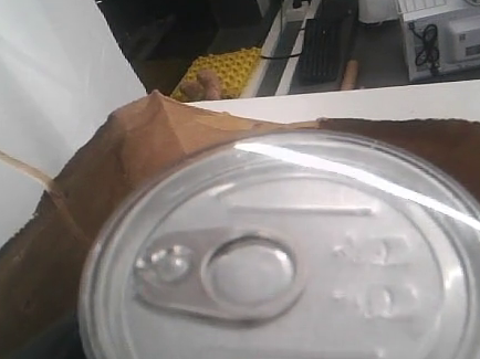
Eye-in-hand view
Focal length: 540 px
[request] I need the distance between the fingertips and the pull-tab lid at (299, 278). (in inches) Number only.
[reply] 1.3
